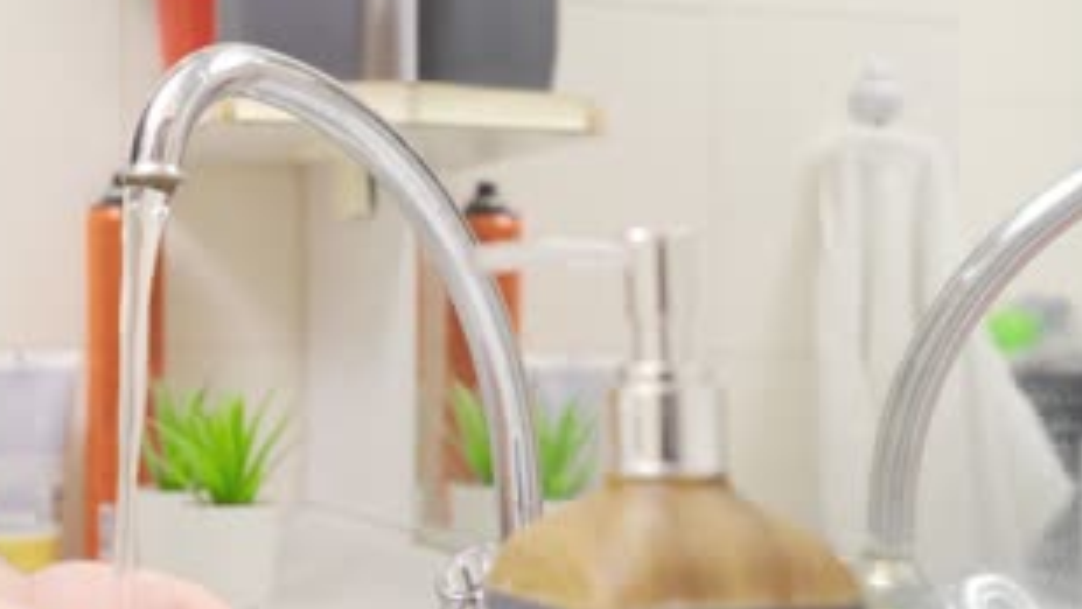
The orange bottle located at [106, 362] and the chrome faucet located at [432, 236] are fifty-three centimetres apart.
The breadth of the orange bottle located at [106, 362] is about four centimetres.
Measured end to end, the orange bottle located at [106, 362] is approximately twenty-one centimetres.
Between the chrome faucet located at [432, 236] and the orange bottle located at [106, 362], the one closer to the camera is the chrome faucet.
